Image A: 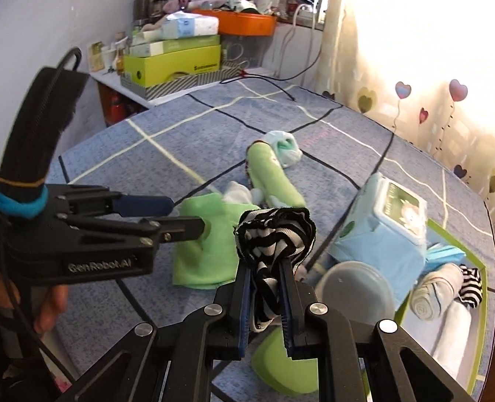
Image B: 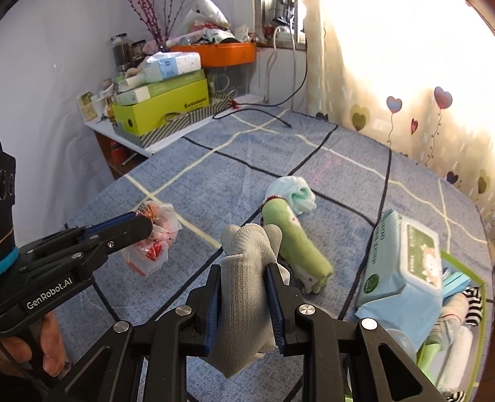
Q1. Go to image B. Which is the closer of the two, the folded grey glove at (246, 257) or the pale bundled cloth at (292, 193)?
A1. the folded grey glove

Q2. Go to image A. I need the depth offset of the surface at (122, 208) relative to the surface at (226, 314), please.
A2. 97 millimetres

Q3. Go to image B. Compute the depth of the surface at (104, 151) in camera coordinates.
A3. 886 millimetres

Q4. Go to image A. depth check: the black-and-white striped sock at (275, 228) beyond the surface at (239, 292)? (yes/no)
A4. yes

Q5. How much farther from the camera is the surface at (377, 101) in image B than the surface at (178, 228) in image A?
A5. 266 millimetres

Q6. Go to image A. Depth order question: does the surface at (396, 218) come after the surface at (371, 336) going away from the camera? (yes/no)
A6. yes

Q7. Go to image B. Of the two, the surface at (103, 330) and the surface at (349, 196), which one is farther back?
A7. the surface at (349, 196)

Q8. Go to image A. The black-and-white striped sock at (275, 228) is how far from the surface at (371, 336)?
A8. 71 millimetres

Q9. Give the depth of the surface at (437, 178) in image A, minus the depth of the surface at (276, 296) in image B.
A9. 294 millimetres

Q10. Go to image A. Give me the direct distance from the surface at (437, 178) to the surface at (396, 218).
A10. 351 millimetres

